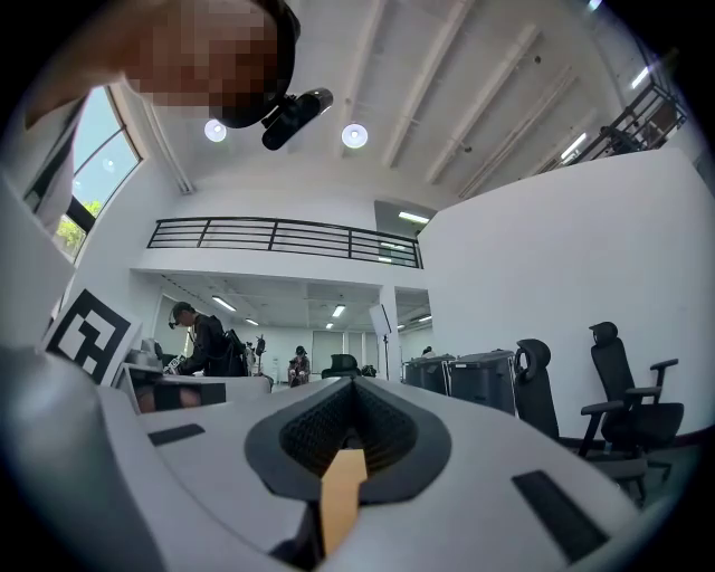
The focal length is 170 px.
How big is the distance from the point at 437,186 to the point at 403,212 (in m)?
1.707

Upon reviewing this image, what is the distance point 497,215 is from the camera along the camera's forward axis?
1.797 meters

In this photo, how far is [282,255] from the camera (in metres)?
2.791

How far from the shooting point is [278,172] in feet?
12.177

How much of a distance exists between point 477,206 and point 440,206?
334.2 cm

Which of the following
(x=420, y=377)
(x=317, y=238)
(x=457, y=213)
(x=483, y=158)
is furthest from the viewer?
(x=483, y=158)

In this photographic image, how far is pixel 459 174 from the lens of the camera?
4.722m

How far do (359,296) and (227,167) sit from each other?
5138 millimetres

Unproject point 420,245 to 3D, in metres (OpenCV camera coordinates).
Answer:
(1.498, -1.072, 3.680)

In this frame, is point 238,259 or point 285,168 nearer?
point 238,259

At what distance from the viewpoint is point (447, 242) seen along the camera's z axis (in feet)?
9.241

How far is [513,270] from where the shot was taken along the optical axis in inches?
63.58

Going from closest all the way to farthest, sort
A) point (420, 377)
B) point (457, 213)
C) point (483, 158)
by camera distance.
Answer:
point (420, 377) → point (457, 213) → point (483, 158)

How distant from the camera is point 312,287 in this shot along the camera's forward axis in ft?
11.940

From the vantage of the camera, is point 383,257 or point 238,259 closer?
point 238,259

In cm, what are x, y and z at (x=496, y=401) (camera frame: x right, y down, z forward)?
(123.6, 96.3, 106.8)

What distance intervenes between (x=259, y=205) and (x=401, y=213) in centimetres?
453.5

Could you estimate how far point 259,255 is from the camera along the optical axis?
268.5 cm

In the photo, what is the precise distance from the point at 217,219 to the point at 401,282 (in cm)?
406.5

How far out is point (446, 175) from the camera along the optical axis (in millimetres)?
4841

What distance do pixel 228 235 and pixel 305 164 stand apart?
2883mm

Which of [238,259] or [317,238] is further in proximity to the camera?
[317,238]

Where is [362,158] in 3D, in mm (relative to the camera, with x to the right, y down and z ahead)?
(220, -4167, 4470)
